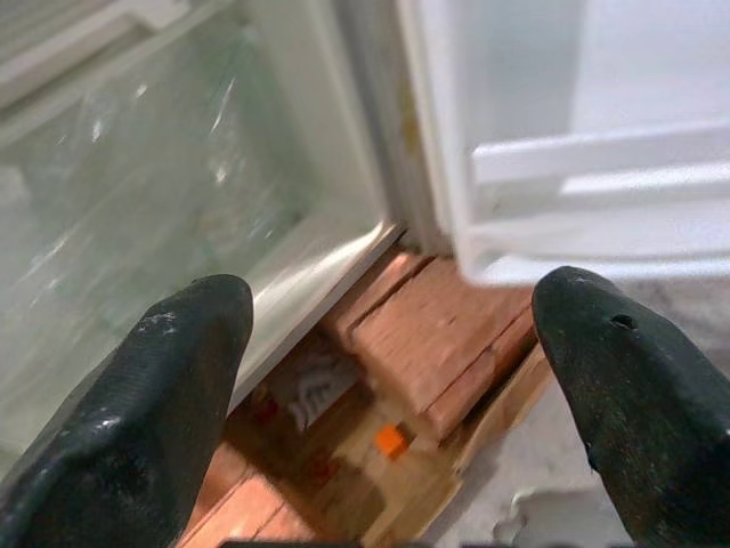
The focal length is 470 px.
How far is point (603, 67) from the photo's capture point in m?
0.29

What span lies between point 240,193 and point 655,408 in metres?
0.42

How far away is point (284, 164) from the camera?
1.527ft

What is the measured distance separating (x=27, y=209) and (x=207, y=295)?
0.31m

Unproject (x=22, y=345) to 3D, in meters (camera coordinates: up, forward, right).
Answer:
(-0.052, 0.350, -0.263)

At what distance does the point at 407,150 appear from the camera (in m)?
0.36

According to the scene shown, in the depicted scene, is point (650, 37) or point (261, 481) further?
point (261, 481)

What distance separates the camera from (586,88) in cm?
30.5

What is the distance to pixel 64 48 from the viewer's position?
0.954 feet

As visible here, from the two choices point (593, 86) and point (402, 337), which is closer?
point (593, 86)

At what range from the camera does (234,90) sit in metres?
0.39

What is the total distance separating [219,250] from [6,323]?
0.18 m

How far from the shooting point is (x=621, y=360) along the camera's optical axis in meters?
0.07

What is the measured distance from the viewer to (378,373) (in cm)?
50.5

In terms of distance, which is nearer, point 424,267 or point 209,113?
point 209,113

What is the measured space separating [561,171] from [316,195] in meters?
0.29

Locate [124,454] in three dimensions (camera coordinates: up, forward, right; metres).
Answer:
(-0.022, 0.056, -0.030)

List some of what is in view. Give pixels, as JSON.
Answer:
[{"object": "glass fridge drawer", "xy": [138, 218]}]
